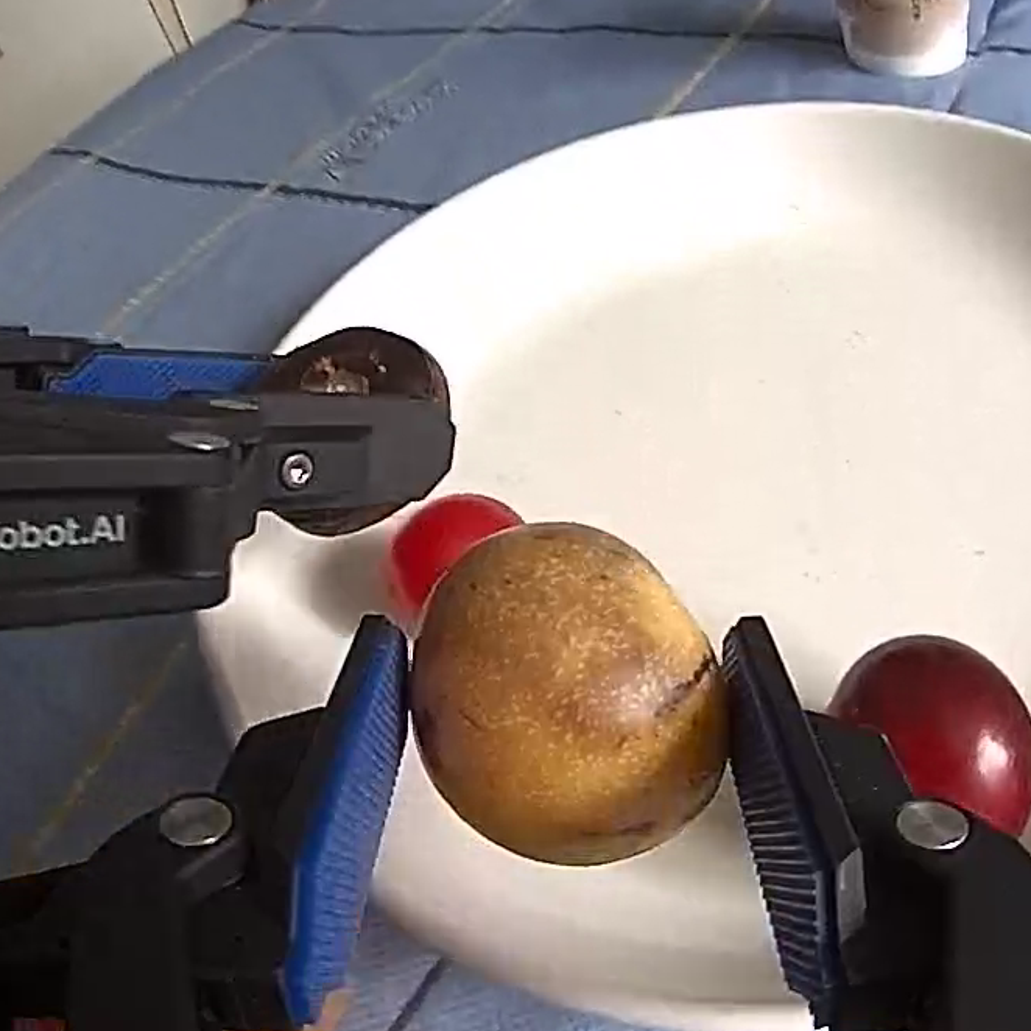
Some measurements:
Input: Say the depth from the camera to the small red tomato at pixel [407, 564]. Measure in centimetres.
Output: 19.1
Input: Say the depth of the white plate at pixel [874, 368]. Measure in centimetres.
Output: 24.0
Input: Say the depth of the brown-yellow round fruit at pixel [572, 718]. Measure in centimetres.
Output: 10.4
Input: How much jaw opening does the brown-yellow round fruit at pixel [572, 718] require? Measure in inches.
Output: 1.5
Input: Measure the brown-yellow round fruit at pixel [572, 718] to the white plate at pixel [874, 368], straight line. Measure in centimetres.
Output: 16.3
